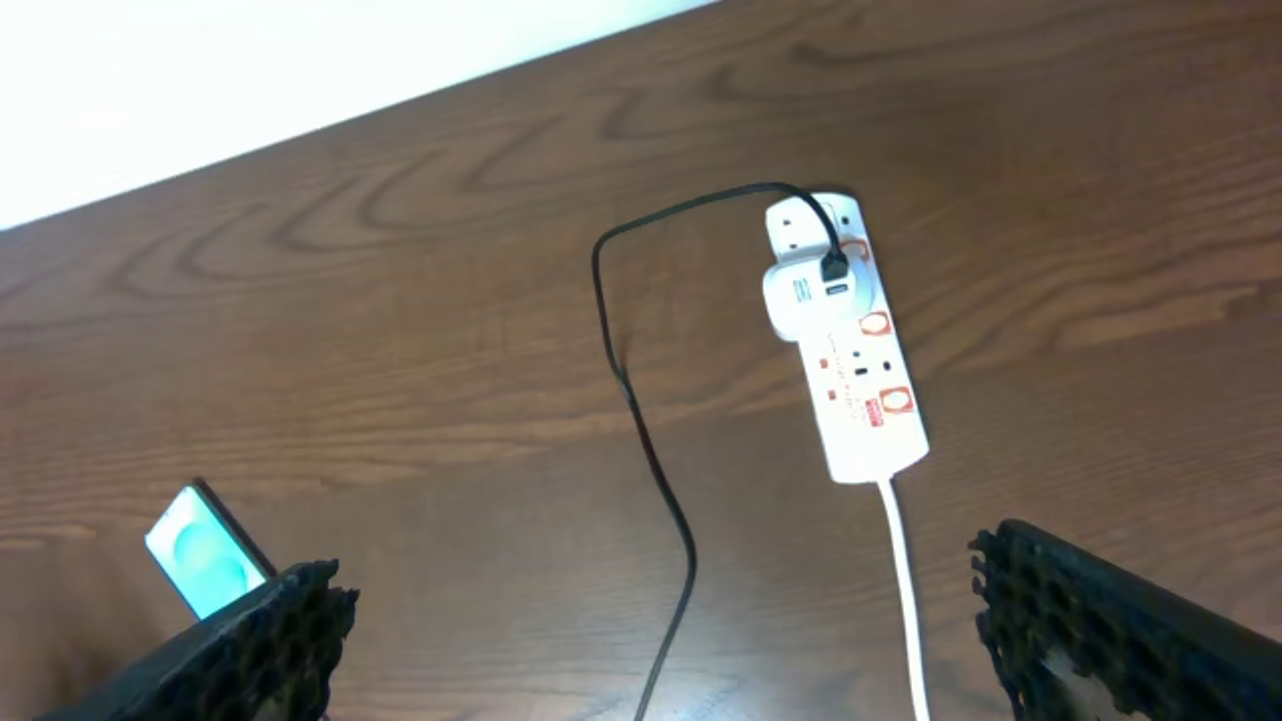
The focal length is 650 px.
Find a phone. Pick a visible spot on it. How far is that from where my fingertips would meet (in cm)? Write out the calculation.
Where the fingertips would meet: at (633, 596), depth: about 9.5 cm
Phone: at (215, 567), depth: about 54.7 cm
Ahead = object depth - fingertip depth = 54.7 - 9.5 = 45.2 cm
Right of the fingertips: about -35.6 cm
Down from the fingertips: about 14.4 cm
Straight-line distance = sqrt(ahead^2 + right^2 + down^2) = sqrt(45.2^2 + (-35.6)^2 + 14.4^2) = 59.3 cm
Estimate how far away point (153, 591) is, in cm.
56.4
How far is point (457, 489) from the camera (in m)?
0.516
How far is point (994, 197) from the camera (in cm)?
46.6
